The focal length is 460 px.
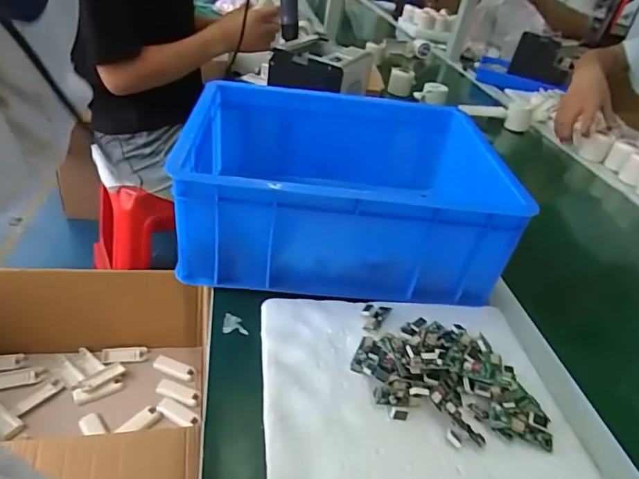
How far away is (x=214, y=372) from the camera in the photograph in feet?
1.288

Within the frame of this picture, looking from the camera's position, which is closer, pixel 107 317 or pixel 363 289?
pixel 363 289

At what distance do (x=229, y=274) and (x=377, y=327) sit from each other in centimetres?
15.3

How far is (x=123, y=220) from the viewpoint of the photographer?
43.49 inches

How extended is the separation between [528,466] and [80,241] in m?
1.758

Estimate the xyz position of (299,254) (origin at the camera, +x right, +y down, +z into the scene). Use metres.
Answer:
(-0.019, 0.015, 0.450)

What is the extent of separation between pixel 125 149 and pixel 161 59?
229 millimetres

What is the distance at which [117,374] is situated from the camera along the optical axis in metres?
1.089

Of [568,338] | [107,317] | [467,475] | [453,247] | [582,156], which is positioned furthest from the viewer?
[568,338]

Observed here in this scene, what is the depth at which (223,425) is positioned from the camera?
35.5 cm

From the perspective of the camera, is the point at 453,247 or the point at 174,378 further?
the point at 174,378

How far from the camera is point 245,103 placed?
58.7 centimetres

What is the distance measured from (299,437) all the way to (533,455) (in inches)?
6.95

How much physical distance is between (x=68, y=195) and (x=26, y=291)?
707 millimetres

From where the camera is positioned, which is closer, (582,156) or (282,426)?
(282,426)

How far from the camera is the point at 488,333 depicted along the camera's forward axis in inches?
17.38

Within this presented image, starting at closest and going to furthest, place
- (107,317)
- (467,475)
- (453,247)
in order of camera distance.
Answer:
1. (467,475)
2. (453,247)
3. (107,317)

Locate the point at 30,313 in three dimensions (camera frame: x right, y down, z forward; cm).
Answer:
(-65.4, 16.9, 104.2)

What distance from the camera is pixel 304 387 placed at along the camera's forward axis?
366mm

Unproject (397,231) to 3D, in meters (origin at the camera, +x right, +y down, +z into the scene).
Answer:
(0.073, -0.008, 0.433)

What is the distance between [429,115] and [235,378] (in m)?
0.421

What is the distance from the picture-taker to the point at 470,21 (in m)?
1.489

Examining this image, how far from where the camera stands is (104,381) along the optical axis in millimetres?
1066
